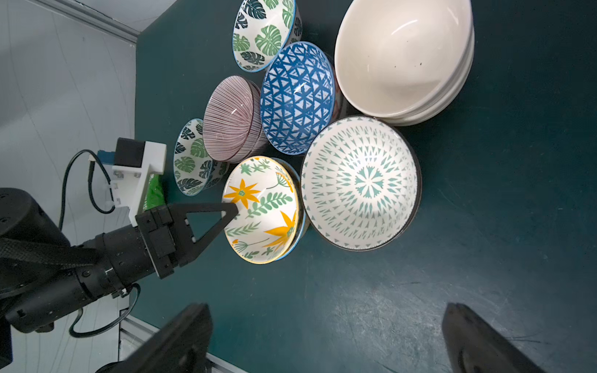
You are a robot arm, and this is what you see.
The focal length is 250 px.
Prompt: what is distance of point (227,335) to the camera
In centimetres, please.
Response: 43.8

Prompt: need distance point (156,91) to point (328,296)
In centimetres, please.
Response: 63.4

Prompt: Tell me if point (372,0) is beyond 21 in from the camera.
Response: Nope.

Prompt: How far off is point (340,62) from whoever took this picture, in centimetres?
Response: 23.5

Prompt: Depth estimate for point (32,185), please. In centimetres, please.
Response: 61.3

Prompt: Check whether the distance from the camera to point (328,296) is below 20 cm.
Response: Nope.

